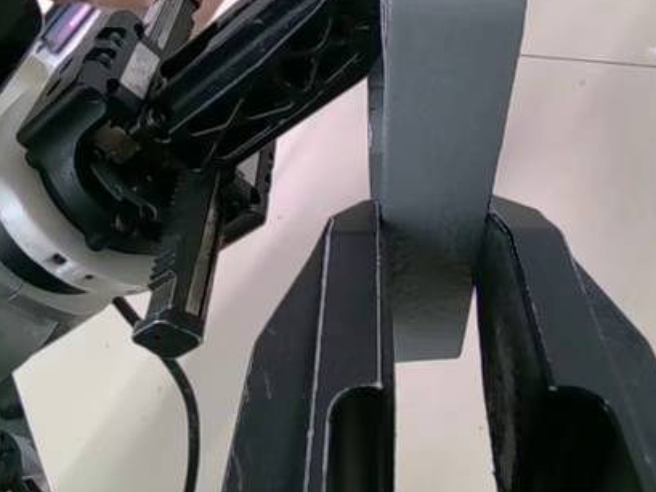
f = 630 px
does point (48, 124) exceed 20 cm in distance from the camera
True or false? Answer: false
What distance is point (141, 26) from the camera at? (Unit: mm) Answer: ~162 mm
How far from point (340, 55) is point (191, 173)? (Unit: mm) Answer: ~49 mm
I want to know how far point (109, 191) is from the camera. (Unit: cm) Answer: ~15.4 cm
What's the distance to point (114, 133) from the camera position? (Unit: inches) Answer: ~5.8 in
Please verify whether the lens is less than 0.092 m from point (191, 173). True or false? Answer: false
